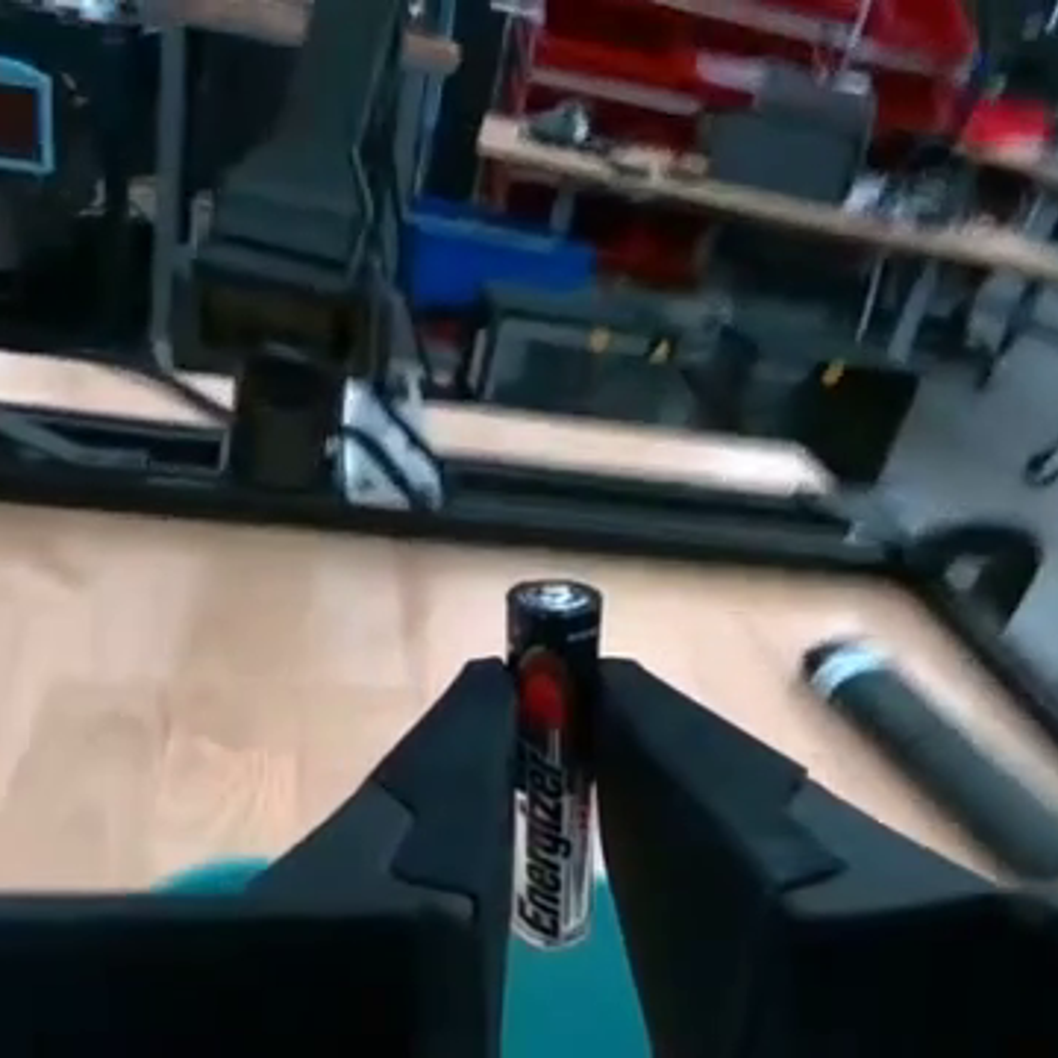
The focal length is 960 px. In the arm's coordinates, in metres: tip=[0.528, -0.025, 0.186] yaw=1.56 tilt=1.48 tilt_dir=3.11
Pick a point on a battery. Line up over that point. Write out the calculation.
Battery: pixel (551, 733)
Going straight down, the gripper lands at: (553, 698)
Error right in the image ≈ -0.001 m
Error up in the image ≈ -0.007 m
Image right, in the arm's axes = (cos(yaw), sin(yaw)) = (cos(1.56), sin(1.56)) = (0.011, 1.000)
Image up, in the arm's axes = (-sin(yaw), cos(yaw)) = (-1.000, 0.011)
Move = error right * image right + error up * image up = -0.001 * (0.011, 1.000) + (-0.007) * (-1.000, 0.011) = (0.007, -0.001) m
Target = tip + move = (0.528, -0.025) + (0.007, -0.001) = (0.535, -0.026) m
Length of the move = sqrt(0.007^2 + (-0.001)^2) = 0.007 m
Already lined up (within 0.02 m)? 0.007 < 0.02, so yes
